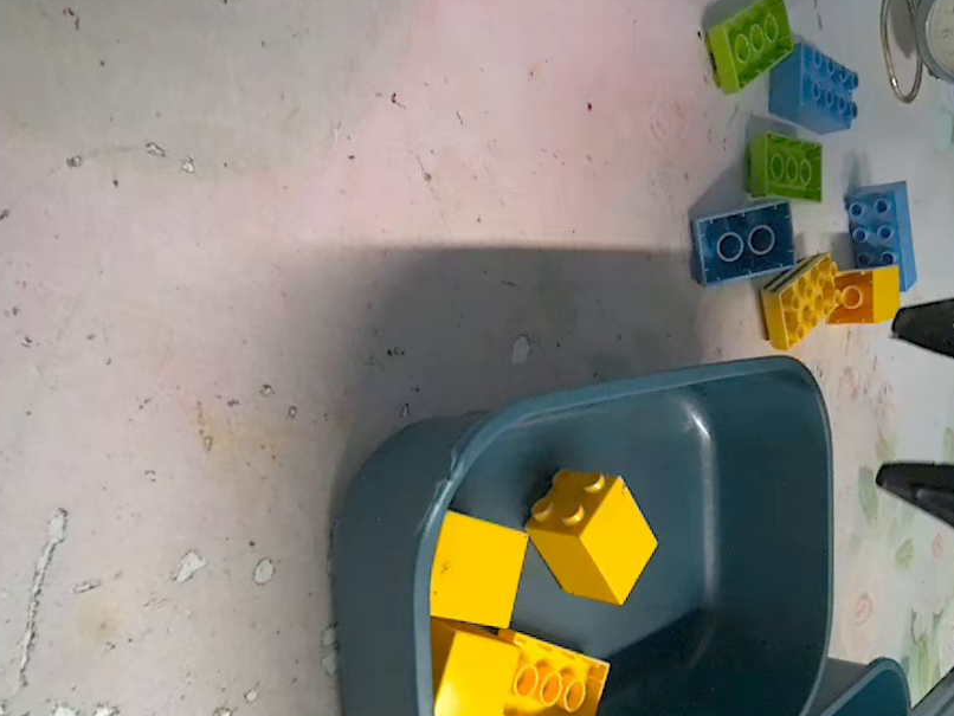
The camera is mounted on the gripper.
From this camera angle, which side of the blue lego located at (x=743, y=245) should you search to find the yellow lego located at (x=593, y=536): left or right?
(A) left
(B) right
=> A
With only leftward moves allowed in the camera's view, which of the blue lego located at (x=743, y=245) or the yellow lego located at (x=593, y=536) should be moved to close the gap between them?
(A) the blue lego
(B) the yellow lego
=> A
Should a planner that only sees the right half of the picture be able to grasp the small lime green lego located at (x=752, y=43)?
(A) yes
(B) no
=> A
